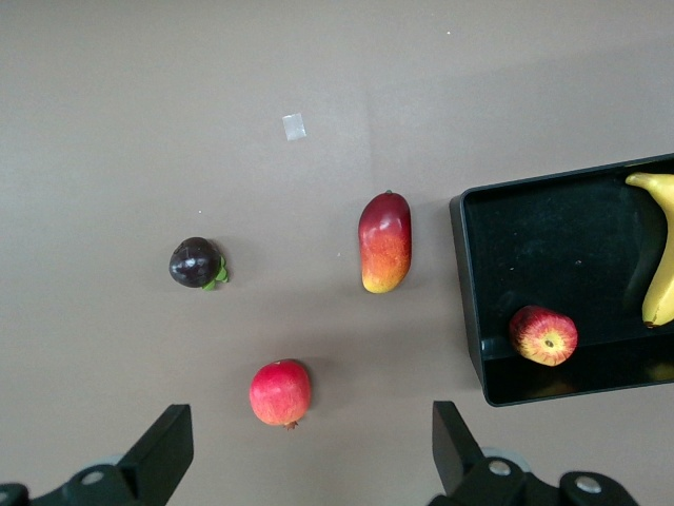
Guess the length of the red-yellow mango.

About 0.117 meters.

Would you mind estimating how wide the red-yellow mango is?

roughly 0.060 meters

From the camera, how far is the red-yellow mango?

That's 0.467 meters.

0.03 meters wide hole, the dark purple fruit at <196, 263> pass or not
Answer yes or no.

no

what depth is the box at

Close to 0.440 meters.

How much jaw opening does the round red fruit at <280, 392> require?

I'd put it at 0.079 meters.

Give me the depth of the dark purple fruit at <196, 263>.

Somewhere near 0.483 meters.

